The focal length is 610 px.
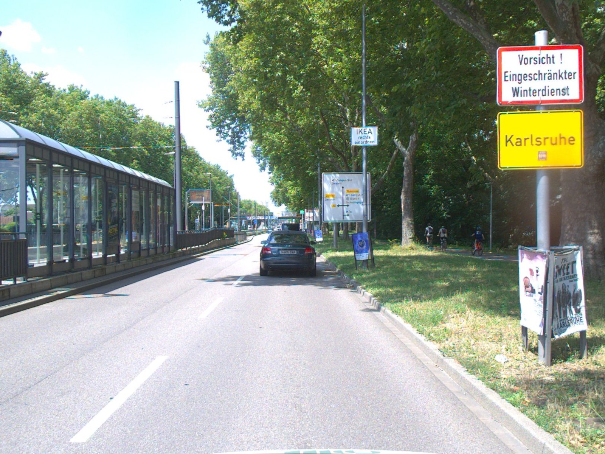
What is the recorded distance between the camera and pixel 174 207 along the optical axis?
95.6ft

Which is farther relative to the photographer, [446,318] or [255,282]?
[255,282]

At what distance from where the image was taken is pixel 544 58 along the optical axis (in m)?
6.60

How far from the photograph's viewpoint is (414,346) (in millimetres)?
8488

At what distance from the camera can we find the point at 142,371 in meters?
6.80

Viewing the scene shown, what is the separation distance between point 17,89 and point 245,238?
1187 inches

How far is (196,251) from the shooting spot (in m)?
34.2

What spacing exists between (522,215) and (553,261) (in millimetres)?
32620

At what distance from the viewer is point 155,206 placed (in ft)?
81.9

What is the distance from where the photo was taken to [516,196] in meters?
40.7

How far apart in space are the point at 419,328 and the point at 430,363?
1781 millimetres

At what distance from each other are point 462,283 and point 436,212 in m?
48.2

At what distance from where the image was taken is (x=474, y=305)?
11.2m

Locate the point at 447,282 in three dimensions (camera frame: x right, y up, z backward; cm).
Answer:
(366, -132, -1539)

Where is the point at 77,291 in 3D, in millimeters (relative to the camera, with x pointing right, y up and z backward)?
(-5122, -1408, -13892)

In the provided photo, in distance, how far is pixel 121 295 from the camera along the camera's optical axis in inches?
567

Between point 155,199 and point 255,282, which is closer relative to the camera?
point 255,282

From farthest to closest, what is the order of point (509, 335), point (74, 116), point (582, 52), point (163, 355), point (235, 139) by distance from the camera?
point (74, 116), point (235, 139), point (509, 335), point (163, 355), point (582, 52)

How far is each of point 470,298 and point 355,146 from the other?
923 centimetres

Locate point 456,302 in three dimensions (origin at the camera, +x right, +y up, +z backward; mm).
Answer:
(3003, -1389, -11876)

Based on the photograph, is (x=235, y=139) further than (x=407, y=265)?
Yes

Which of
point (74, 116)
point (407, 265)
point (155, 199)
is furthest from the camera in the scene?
point (74, 116)

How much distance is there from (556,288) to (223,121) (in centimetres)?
3972
